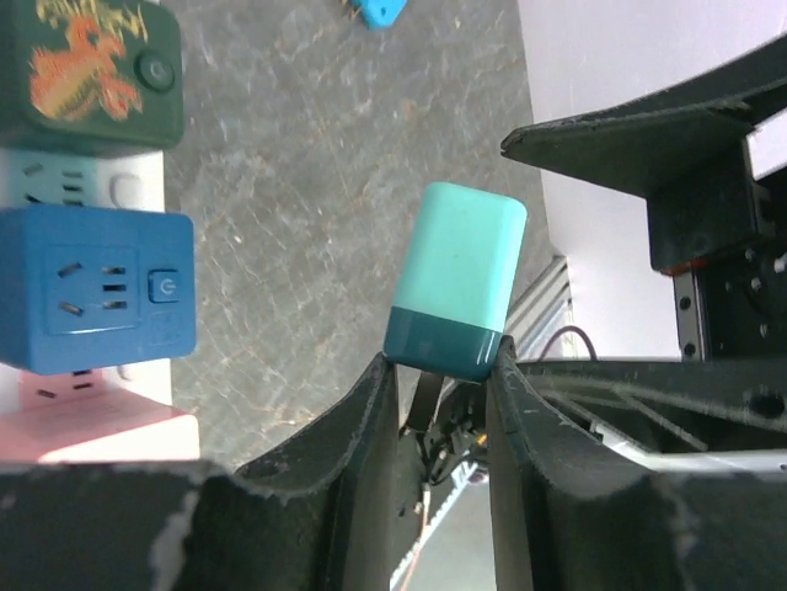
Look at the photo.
If someone said the plug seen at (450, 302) is to the right of the blue adapter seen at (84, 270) in this photo, would they be right?
Yes
Answer true or false: the plug is to the left of the blue adapter.
False
If a robot cleared objects in order of distance from the camera, farthest first, would the blue adapter be cleared before the plug?
Yes
Would the plug need a longer hook than the blue adapter to pull it in to the camera?
No
